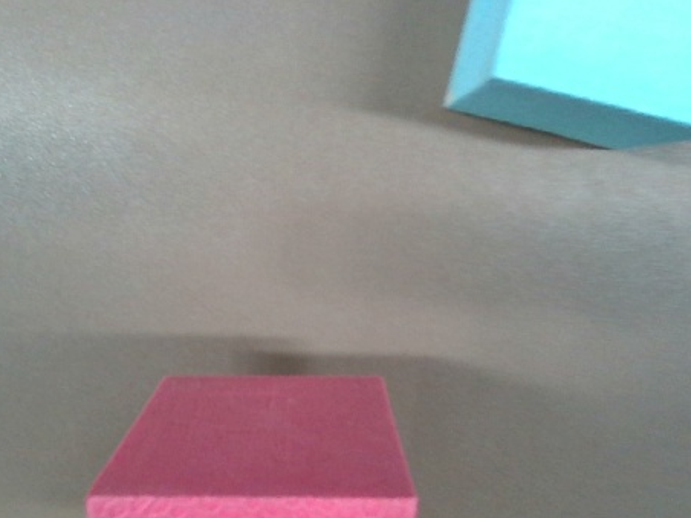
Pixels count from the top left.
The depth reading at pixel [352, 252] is 8 inches.
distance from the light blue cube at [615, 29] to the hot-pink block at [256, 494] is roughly 5 inches
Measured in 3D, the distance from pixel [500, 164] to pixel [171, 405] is 5 inches.
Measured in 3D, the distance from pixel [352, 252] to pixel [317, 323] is 1 inch.
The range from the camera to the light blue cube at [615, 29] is 5 inches.
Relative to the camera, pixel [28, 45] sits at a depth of 7 inches.
